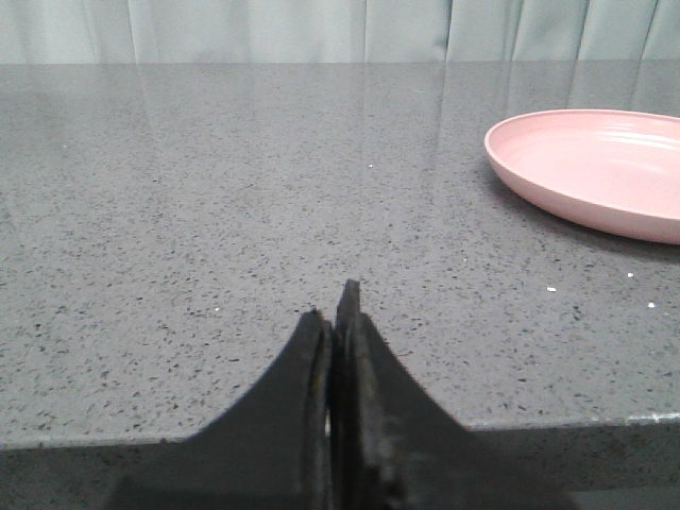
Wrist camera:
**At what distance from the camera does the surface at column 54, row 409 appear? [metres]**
0.188 metres

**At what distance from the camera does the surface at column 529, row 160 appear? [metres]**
0.382 metres

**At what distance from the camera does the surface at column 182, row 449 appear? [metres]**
0.064 metres

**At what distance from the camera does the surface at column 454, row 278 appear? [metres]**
0.260 metres

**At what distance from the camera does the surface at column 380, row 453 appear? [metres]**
0.066 metres

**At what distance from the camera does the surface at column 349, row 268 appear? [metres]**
0.269 metres

